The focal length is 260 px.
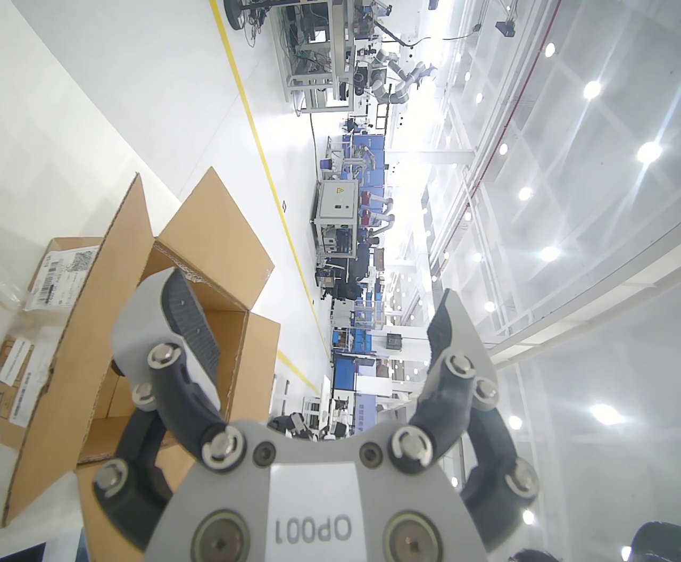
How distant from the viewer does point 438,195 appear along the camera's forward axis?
739.8 cm

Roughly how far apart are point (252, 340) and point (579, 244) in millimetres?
5159

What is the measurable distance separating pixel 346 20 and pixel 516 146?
4.493 m

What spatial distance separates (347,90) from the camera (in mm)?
3354

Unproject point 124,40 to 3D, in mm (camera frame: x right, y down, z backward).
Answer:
(-877, -1041, -1002)

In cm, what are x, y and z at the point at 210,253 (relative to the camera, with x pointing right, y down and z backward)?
(-17.2, -3.5, -38.4)

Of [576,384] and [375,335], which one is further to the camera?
[375,335]

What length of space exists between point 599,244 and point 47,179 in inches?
207.11

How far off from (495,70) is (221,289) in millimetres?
7850

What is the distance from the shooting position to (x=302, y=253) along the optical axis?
4.322 metres

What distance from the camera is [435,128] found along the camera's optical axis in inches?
272.69

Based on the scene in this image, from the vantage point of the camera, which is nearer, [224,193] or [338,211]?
[224,193]

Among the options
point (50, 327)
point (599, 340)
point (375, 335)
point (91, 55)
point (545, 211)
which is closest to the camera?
point (50, 327)

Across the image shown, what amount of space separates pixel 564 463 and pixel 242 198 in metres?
5.838

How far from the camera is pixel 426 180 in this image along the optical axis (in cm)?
740.0

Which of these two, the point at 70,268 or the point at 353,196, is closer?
the point at 70,268

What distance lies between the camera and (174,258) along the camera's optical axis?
33.5 centimetres

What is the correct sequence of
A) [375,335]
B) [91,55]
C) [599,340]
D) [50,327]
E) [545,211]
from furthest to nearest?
[375,335]
[545,211]
[599,340]
[91,55]
[50,327]

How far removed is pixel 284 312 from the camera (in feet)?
11.396

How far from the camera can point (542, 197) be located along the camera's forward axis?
14.471ft

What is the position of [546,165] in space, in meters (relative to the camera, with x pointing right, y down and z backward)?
(4.012, -1.991, -4.346)

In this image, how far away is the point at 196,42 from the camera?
4.840 feet

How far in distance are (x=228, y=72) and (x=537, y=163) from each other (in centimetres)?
542.4
